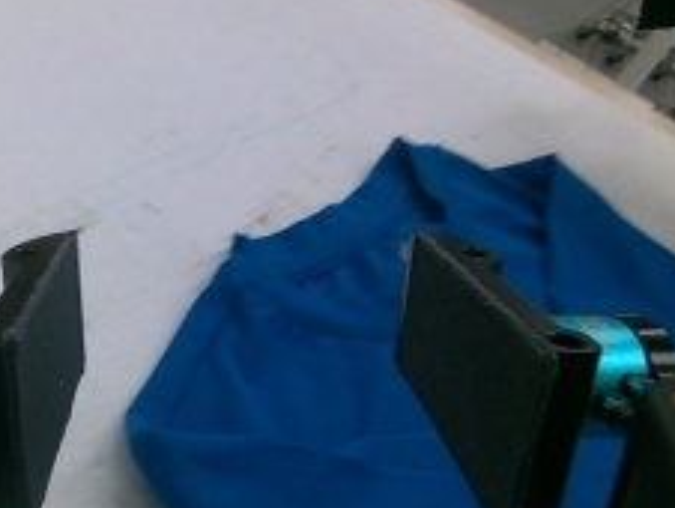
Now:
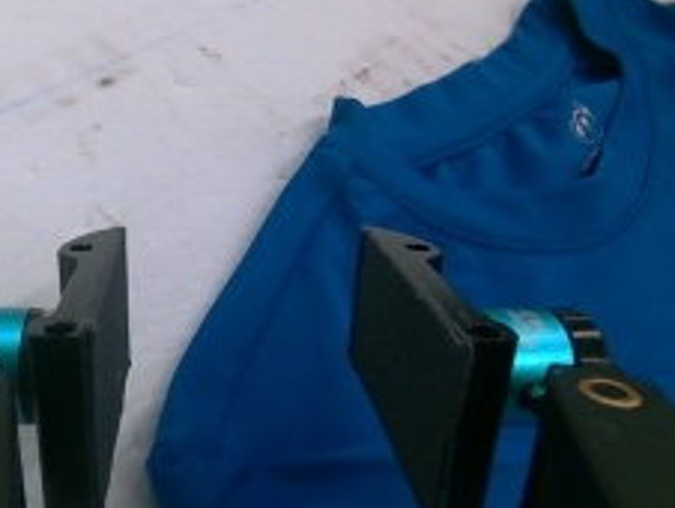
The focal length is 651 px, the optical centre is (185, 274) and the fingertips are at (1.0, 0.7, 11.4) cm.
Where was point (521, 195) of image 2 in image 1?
[367, 300]
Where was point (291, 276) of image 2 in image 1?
[202, 358]
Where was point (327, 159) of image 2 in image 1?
[227, 278]
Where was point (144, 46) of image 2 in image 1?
[106, 204]
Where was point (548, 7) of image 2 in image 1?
[393, 162]
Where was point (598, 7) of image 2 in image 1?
[430, 165]
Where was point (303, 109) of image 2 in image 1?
[217, 244]
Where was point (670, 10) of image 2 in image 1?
[492, 172]
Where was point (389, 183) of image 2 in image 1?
[272, 294]
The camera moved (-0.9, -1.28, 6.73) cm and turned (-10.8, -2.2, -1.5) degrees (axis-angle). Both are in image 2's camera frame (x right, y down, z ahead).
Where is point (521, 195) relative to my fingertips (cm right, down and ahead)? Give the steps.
Match in image 1: (367, 300)
Lens distortion: small
Without the rotation = (367, 300) rotated by (10.8, 2.2, 1.5) degrees = (397, 181)
Disparity in x = 397 - 521 = -124 px
Pixels from centre = 397 - 185 = 212 px
Depth = (focal length * move right - pixels from centre * move ahead) / disparity = (651 * (-0.9) - 212 * 6.73) / (-124) = (-585.9 - 1426.76) / (-124) = -2012.66 / (-124) = 16.2 cm
Right of the camera = (x - centre x) * depth / focal length = (521 - 185) * 16.2 / 651 = 8.4 cm
Down from the camera = (y - centre y) * depth / focal length = (195 - 274) * 16.2 / 651 = -2.0 cm
Offset = (right, down, depth) - fingertips = (8.4, -2.0, 16.2) - (1.0, 0.7, 11.4) = (7.4, -2.7, 4.8) cm
Between the fingers? no
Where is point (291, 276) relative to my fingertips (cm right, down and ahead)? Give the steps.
Match in image 1: (202, 358)
Lens distortion: small
Without the rotation = (202, 358) rotated by (10.8, 2.2, 1.5) degrees = (226, 236)
Disparity in x = 226 - 291 = -65 px
Pixels from centre = 226 - 185 = 41 px
Depth = (focal length * move right - pixels from centre * move ahead) / disparity = (651 * (-0.9) - 41 * 6.73) / (-65) = (-585.9 - 275.93) / (-65) = -861.83 / (-65) = 13.3 cm
Right of the camera = (x - centre x) * depth / focal length = (291 - 185) * 13.3 / 651 = 2.2 cm
Down from the camera = (y - centre y) * depth / focal length = (276 - 274) * 13.3 / 651 = 0.0 cm
Offset = (right, down, depth) - fingertips = (2.2, 0.0, 13.3) - (1.0, 0.7, 11.4) = (1.2, -0.7, 1.9) cm
Between the fingers? no
